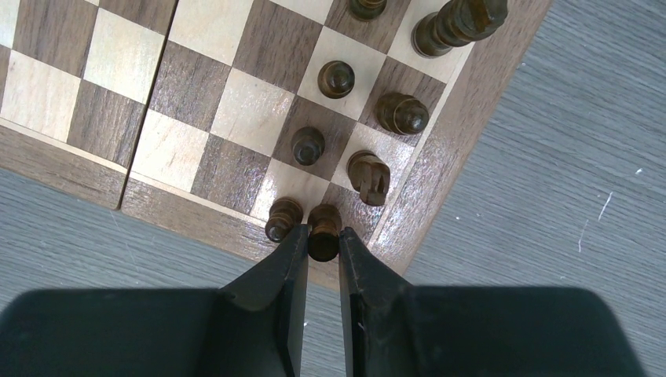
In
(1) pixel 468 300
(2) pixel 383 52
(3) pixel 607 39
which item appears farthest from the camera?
(3) pixel 607 39

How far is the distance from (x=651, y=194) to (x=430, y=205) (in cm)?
13.7

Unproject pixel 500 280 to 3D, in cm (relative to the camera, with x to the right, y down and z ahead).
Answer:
(10.5, 5.3, 20.6)

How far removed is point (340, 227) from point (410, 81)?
72 mm

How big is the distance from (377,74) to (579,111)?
0.117 meters

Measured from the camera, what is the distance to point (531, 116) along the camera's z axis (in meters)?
0.179

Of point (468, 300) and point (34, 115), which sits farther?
point (34, 115)

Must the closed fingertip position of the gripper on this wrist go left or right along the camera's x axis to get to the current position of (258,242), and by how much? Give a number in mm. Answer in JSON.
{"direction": "left", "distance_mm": 32}

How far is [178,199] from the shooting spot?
16.2 centimetres

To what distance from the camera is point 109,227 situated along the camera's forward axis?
0.192 metres

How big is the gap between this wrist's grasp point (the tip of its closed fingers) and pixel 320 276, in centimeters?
3.7

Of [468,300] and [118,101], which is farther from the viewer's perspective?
[118,101]

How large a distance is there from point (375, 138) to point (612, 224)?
157 millimetres

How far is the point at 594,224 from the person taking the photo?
197 mm

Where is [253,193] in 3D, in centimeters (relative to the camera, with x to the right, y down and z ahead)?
(-3.6, 0.0, 16.2)

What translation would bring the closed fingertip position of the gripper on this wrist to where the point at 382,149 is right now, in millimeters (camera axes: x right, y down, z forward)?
(28, -38, 8)

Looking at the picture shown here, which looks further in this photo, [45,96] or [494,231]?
[494,231]

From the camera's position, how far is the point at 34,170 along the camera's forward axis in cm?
15.7

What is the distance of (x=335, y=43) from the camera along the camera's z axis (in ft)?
0.472

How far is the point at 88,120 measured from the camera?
5.94 inches

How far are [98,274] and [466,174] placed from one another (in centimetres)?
22.1

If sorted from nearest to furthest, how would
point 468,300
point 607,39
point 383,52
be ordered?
1. point 468,300
2. point 383,52
3. point 607,39

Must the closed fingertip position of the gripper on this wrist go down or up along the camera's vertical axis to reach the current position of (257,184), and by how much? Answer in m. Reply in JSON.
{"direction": "up", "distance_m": 0.022}

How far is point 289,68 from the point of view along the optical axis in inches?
5.76

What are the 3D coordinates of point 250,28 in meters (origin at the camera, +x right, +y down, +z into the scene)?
(-0.033, -0.069, 0.142)

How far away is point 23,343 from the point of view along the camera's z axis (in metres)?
0.031

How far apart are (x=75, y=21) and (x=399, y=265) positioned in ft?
0.597
